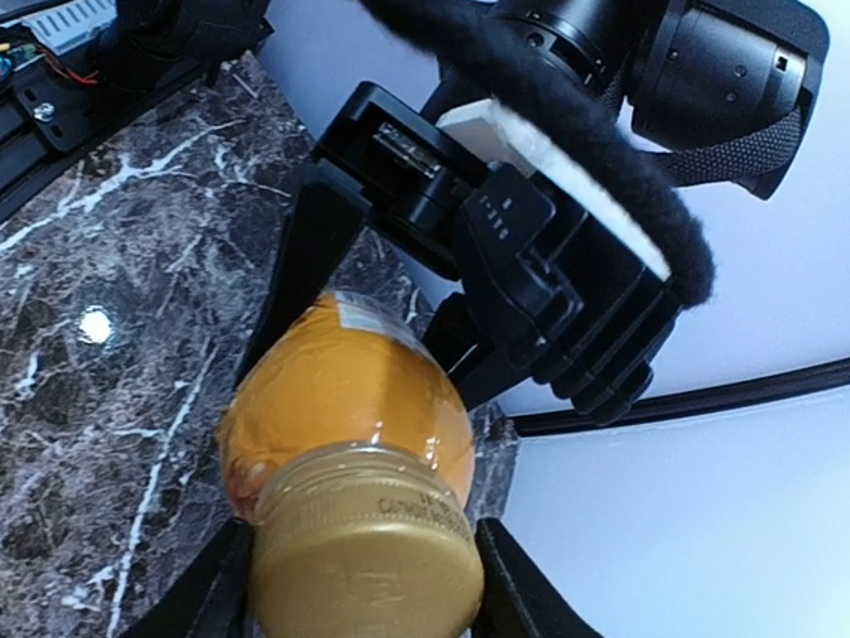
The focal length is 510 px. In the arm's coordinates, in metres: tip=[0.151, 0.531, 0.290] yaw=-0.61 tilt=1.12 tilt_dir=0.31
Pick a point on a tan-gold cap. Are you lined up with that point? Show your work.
Tan-gold cap: pixel (365, 551)
Going straight down, the gripper lands at: (20, 463)
Offset right in the picture ≈ -0.021 m (as if seen from straight overhead; perspective puts the point's pixel right of the landing spot)
Offset up in the picture ≈ 0.002 m
Picture right, in the arm's axes = (cos(yaw), sin(yaw)) = (cos(-0.61), sin(-0.61)) = (0.820, -0.573)
Picture up, in the arm's axes = (-sin(yaw), cos(yaw)) = (0.573, 0.820)
Move = offset right × picture right + offset up × picture up = -0.021 × (0.820, -0.573) + 0.002 × (0.573, 0.820) = (-0.016, 0.014) m
Target = tip + move = (0.151, 0.531) + (-0.016, 0.014) = (0.135, 0.545) m
Length of the move = √((-0.016)² + 0.014²) = 0.021 m
Lined up (within 0.02 m)? 0.021 ≥ 0.02, so no
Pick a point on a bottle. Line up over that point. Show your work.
Bottle: pixel (344, 435)
Going straight down, the gripper lands at: (20, 463)
Offset right in the picture ≈ -0.005 m (as if seen from straight overhead; perspective puts the point's pixel right of the landing spot)
Offset up in the picture ≈ 0.022 m
Picture right, in the arm's axes = (cos(yaw), sin(yaw)) = (cos(-0.61), sin(-0.61)) = (0.820, -0.573)
Picture up, in the arm's axes = (-sin(yaw), cos(yaw)) = (0.573, 0.820)
Move = offset right × picture right + offset up × picture up = -0.005 × (0.820, -0.573) + 0.022 × (0.573, 0.820) = (0.009, 0.021) m
Target = tip + move = (0.151, 0.531) + (0.009, 0.021) = (0.160, 0.552) m
Length of the move = √(0.009² + 0.021²) = 0.023 m
Already lined up (within 0.02 m)? 0.023 ≥ 0.02, so no
